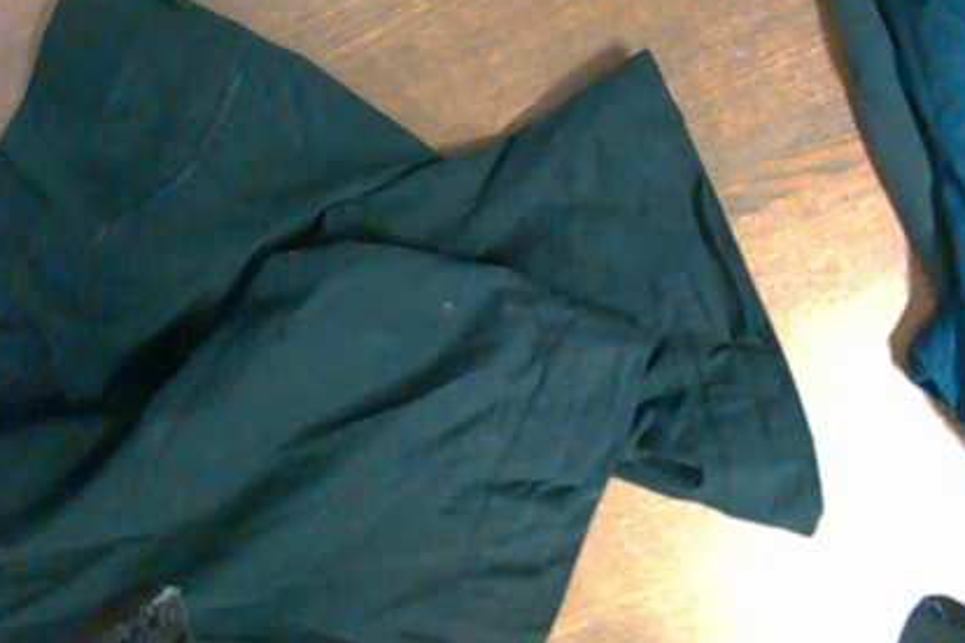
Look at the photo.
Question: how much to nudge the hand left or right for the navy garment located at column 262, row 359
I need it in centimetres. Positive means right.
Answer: -14.4

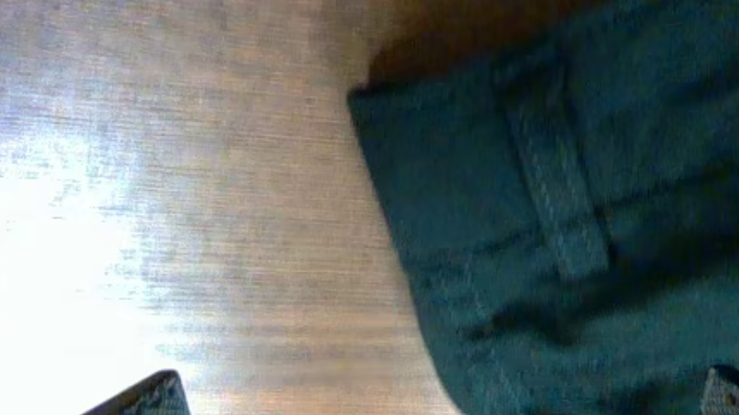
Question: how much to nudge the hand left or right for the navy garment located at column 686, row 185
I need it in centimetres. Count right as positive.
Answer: +5.4

